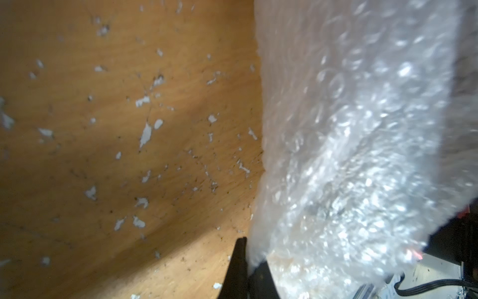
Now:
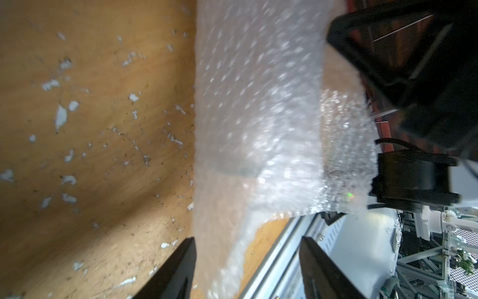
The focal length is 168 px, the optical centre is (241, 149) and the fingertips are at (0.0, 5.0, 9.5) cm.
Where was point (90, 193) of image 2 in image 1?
[158, 219]
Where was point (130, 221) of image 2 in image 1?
[189, 254]
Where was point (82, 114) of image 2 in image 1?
[164, 133]
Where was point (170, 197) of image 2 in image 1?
[230, 231]
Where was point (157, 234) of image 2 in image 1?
[211, 272]
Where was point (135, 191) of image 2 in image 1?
[199, 221]
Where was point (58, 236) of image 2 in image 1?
[123, 263]
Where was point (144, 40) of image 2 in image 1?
[229, 58]
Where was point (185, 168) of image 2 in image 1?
[248, 200]
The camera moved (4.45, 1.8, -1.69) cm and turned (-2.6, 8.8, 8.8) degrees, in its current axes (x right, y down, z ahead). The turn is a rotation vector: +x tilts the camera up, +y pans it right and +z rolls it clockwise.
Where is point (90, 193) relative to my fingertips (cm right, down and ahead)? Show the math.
In image 1: (158, 219)
Lens distortion: small
Corrected for the turn = (158, 219) rotated by (2.6, -8.8, -8.8) degrees = (138, 231)
Shift in x = 138 - 90 = 48 px
Pixels from centre = 138 - 241 = -103 px
Depth = (focal length * move right - pixels from centre * move ahead) / shift = (168 * 4.45 - (-103) * (-1.69)) / 48 = (747.6 - 174.07) / 48 = 573.53 / 48 = 11.9 cm
Right of the camera ~ -10.8 cm
Down from the camera ~ 3.0 cm
From the fingertips = (right, down, depth) - fingertips = (-10.8, 3.0, 11.9) - (0.0, 5.0, 9.5) = (-10.8, -2.0, 2.4) cm
Between the fingers? no
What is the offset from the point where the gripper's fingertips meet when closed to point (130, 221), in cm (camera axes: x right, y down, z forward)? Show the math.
In image 1: (189, 254)
Lens distortion: small
Corrected for the turn = (189, 254) rotated by (2.6, -8.8, -8.8) degrees = (178, 258)
Shift in x = 178 - 130 = 48 px
Pixels from centre = 178 - 241 = -63 px
Depth = (focal length * move right - pixels from centre * move ahead) / shift = (168 * 4.45 - (-63) * (-1.69)) / 48 = (747.6 - 106.47) / 48 = 641.13 / 48 = 13.4 cm
Right of the camera ~ -9.0 cm
Down from the camera ~ 5.4 cm
From the fingertips = (right, down, depth) - fingertips = (-9.0, 5.4, 13.4) - (0.0, 5.0, 9.5) = (-9.0, 0.4, 3.9) cm
Between the fingers? no
